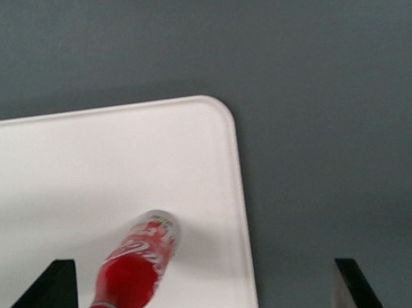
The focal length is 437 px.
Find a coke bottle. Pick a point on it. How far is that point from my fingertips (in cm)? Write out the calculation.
Where the fingertips would meet: pixel (200, 267), depth ≈ 15.5 cm
Coke bottle: pixel (125, 281), depth ≈ 33.0 cm
Forward = object depth − fingertip depth = 33.0 − 15.5 = 17.5 cm
Right of the fingertips ≈ -6.8 cm
Down from the fingertips ≈ 7.1 cm
Distance = √(forward² + right² + down²) = √(17.5² + (-6.8)² + 7.1²) = 20.1 cm
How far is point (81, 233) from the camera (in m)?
0.471
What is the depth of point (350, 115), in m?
0.444
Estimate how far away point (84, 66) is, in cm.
45.2
